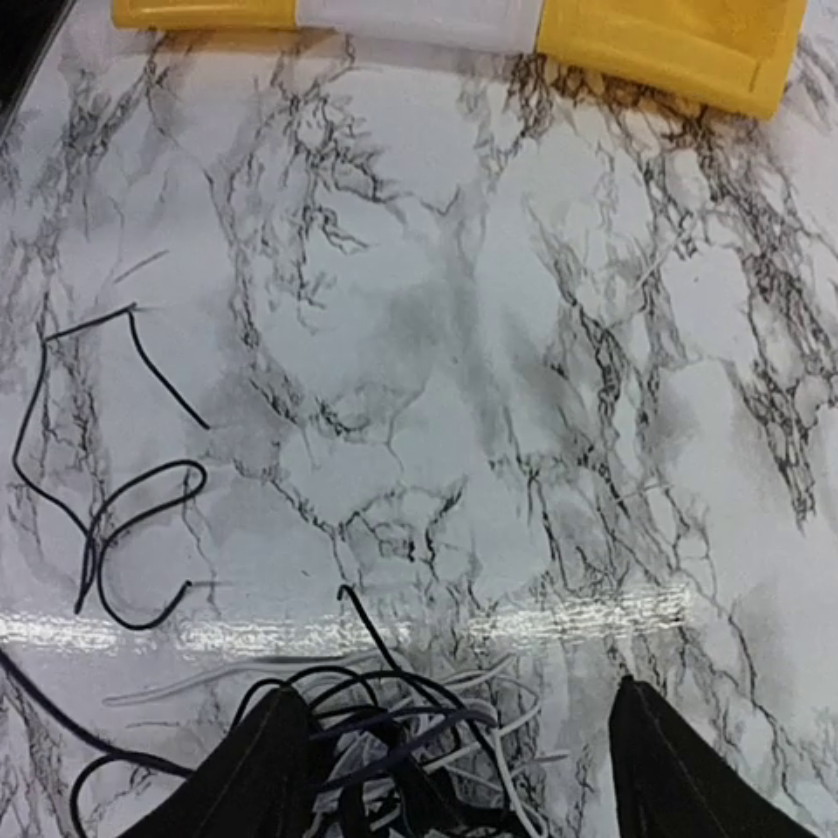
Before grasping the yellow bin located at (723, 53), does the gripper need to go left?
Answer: No
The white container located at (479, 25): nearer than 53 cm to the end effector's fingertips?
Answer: Yes
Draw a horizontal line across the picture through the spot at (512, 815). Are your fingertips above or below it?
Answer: Above
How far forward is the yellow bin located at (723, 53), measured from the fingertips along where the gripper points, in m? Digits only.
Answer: 0.218
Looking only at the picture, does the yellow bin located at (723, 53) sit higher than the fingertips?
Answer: Yes
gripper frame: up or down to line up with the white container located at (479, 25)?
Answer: up
